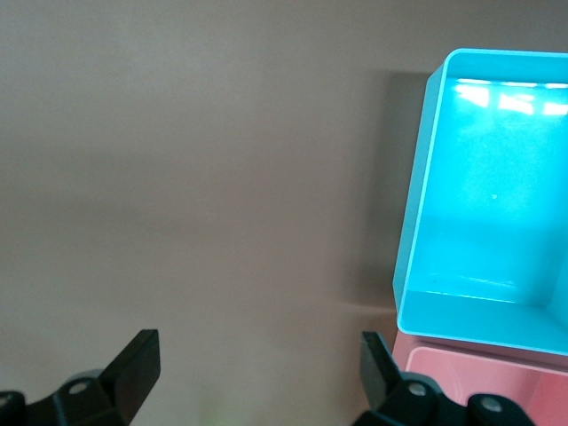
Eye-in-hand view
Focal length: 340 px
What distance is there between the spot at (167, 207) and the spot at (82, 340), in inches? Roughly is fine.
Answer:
12 inches
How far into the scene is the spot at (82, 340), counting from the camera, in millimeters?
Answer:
604 millimeters
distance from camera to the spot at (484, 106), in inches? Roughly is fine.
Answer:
17 inches
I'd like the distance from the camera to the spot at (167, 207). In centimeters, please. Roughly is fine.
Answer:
52 centimeters
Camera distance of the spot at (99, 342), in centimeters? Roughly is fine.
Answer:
60 centimeters
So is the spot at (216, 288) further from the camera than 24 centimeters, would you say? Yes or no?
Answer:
yes
